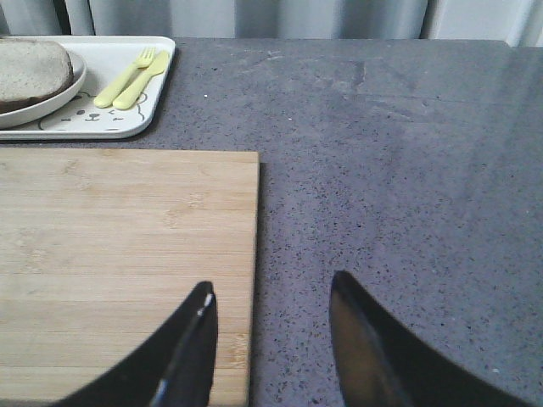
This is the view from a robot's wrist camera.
Distance of the cutting board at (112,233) from the gripper fingertips in cm? Leave out the unit.
Answer:
24.5
